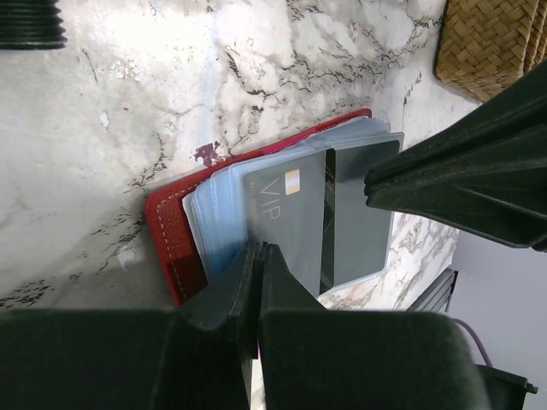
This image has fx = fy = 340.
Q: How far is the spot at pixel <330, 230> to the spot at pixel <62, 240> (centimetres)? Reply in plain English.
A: The distance from the spot at pixel <330, 230> to the spot at pixel <62, 240> is 12.3 cm.
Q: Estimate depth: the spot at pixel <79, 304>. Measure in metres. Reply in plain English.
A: The depth of the spot at pixel <79, 304> is 0.103 m.
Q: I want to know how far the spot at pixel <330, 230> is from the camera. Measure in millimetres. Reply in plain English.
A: From where the picture was taken, the spot at pixel <330, 230> is about 179 mm away.
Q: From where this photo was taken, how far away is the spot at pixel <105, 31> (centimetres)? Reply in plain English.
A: The estimated depth of the spot at pixel <105, 31> from the camera is 9.0 cm.
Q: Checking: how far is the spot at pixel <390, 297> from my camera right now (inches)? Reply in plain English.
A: The z-distance from the camera to the spot at pixel <390, 297> is 14.5 in.
